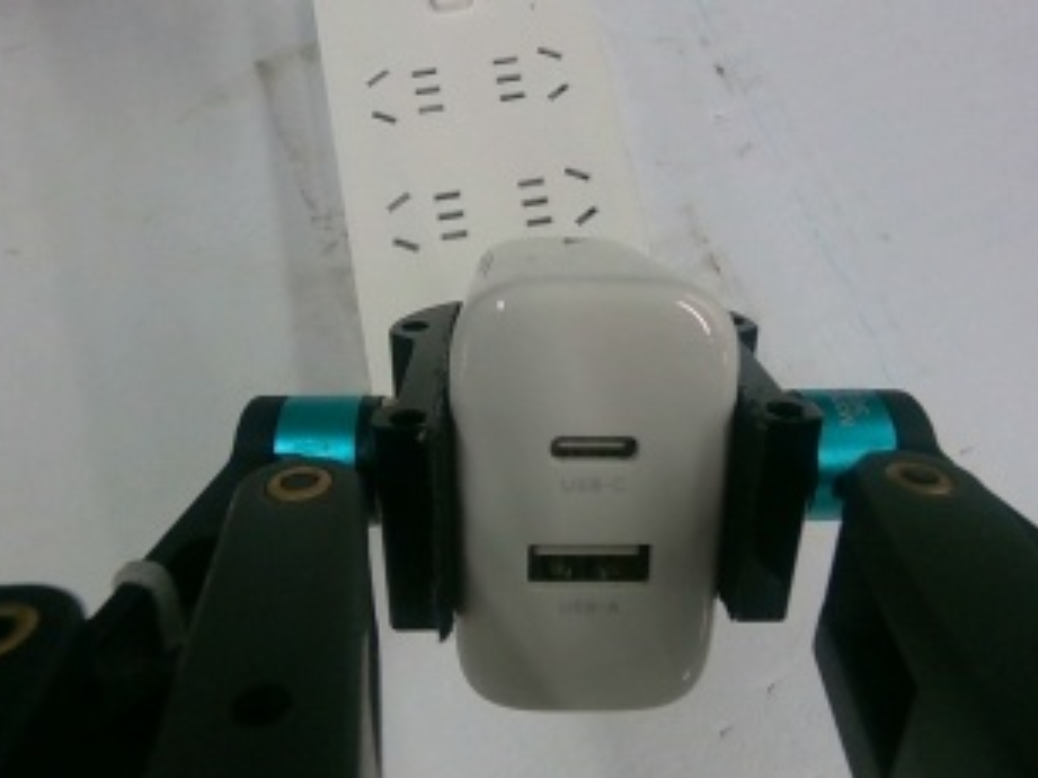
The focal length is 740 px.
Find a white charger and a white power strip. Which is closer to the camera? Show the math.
White charger: at (593, 343), depth ≈ 8.5 cm
White power strip: at (468, 82), depth ≈ 22.5 cm
Compare the depths: 8.5 < 22.5
Answer: white charger
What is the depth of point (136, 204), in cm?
24.4
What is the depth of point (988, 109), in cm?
26.4
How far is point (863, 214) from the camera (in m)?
0.25
